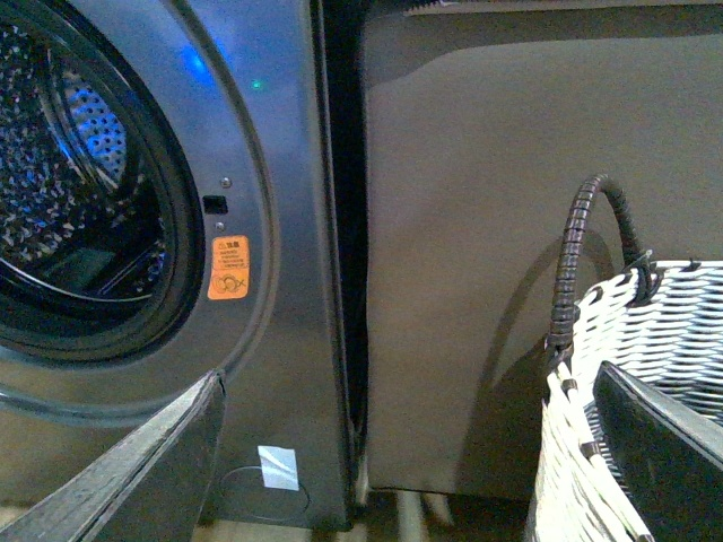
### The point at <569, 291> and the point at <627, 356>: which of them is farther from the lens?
point at <627, 356>

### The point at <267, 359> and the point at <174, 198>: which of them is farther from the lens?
point at <267, 359>

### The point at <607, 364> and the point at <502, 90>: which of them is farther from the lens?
point at <502, 90>

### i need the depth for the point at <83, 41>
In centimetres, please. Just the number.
30.3

